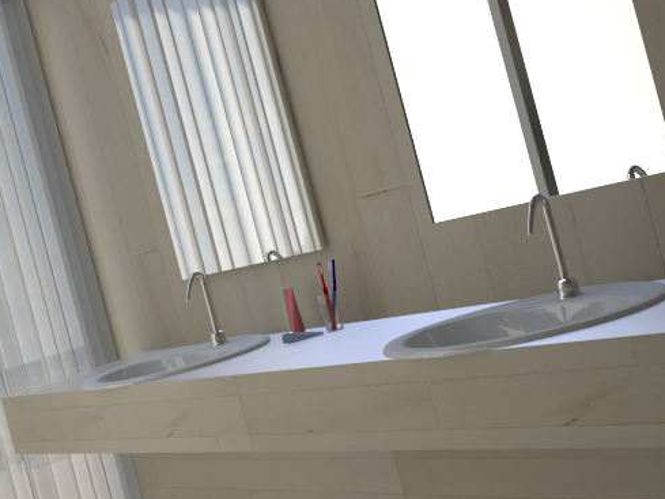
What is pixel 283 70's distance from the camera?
3.13 m

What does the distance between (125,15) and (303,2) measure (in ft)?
2.51

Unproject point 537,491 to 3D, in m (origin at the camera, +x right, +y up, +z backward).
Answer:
(0.43, -0.52, -2.64)

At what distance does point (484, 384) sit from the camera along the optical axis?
2.14 metres

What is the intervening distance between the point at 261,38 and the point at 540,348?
142 centimetres

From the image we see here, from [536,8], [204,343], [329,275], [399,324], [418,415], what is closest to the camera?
[418,415]

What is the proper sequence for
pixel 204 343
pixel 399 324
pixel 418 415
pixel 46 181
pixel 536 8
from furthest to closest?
1. pixel 46 181
2. pixel 204 343
3. pixel 399 324
4. pixel 536 8
5. pixel 418 415

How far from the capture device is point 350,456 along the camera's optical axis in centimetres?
306

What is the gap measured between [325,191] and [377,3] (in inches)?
20.4

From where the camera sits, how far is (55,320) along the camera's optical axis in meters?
3.83

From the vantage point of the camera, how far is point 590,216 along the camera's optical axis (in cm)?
255

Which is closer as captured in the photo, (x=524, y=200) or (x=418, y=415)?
(x=418, y=415)

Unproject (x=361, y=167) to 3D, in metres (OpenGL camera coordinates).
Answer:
(0.07, 0.20, -3.01)

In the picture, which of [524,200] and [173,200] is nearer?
[524,200]

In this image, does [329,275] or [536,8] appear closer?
[536,8]

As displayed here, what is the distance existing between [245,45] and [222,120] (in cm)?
24

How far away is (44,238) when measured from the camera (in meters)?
3.80

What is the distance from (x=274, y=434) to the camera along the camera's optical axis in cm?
261

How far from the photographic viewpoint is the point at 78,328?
152 inches

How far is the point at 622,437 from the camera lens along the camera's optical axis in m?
1.95

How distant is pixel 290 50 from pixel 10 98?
1205 mm

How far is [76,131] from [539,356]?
231 centimetres

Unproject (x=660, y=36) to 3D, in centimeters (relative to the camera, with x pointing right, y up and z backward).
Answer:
(62, 41, -235)
